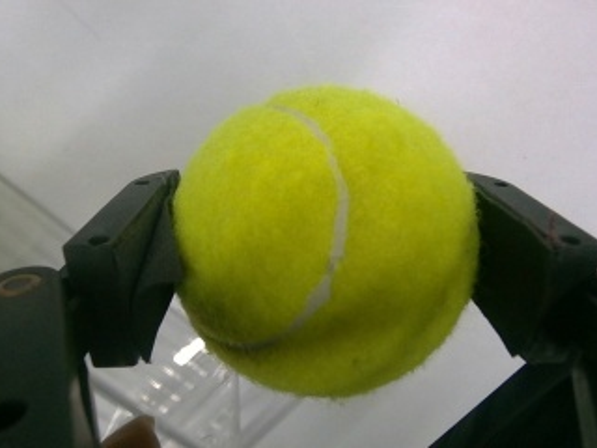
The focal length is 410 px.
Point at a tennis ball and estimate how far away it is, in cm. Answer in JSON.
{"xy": [325, 223], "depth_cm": 7.3}
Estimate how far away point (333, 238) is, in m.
0.072
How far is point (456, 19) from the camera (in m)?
0.178
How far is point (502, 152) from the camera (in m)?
0.198
